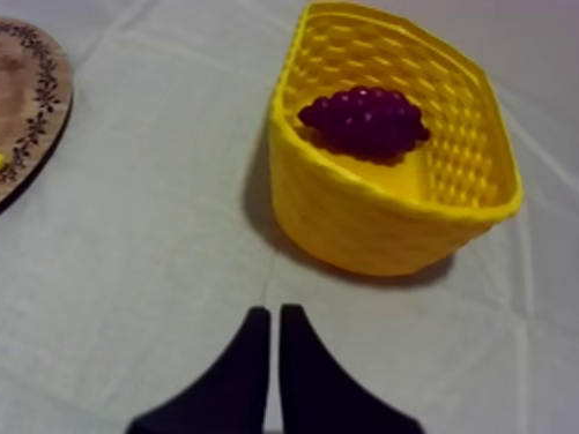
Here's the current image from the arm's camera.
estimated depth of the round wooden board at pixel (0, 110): 317 mm
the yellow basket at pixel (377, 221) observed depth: 254 mm
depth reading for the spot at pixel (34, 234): 272 mm
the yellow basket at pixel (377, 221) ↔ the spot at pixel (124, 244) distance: 165 mm
